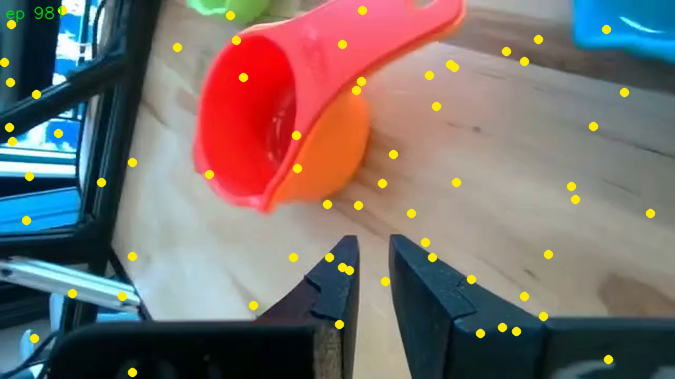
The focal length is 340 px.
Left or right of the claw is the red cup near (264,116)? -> left
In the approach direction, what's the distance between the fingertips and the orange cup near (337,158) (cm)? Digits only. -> 5.9
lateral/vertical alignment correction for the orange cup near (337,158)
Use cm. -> 1.4 to the left, then 1.4 up
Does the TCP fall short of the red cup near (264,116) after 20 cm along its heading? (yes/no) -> No.
